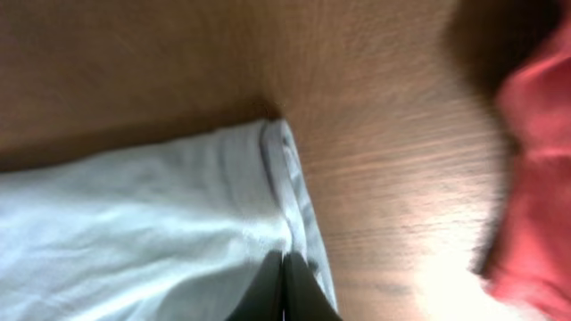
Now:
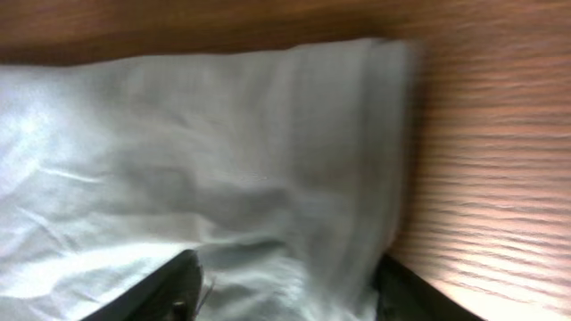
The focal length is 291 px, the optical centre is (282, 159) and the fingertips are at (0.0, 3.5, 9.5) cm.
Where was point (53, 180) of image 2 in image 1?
[40, 261]
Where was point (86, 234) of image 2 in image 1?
[82, 297]
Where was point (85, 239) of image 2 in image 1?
[82, 301]
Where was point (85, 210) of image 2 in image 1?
[76, 279]
